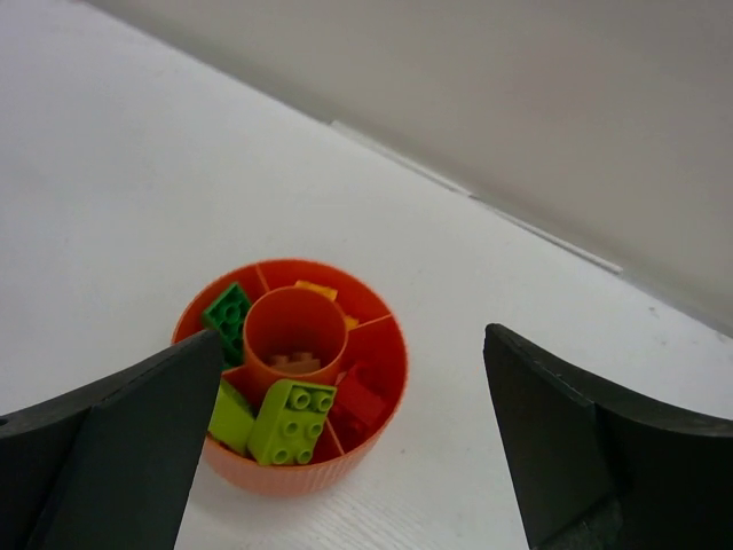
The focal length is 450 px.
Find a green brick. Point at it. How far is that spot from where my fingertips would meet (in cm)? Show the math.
Where the fingertips would meet: at (352, 337), depth ≈ 14.9 cm
Green brick: at (291, 418), depth ≈ 24.3 cm
Forward = object depth − fingertip depth = 24.3 − 14.9 = 9.4 cm
Right of the fingertips ≈ -3.6 cm
Down from the fingertips ≈ 5.6 cm
Distance = √(forward² + right² + down²) = √(9.4² + (-3.6)² + 5.6²) = 11.5 cm
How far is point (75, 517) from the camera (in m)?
0.074
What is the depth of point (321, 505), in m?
0.319
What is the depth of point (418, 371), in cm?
39.9
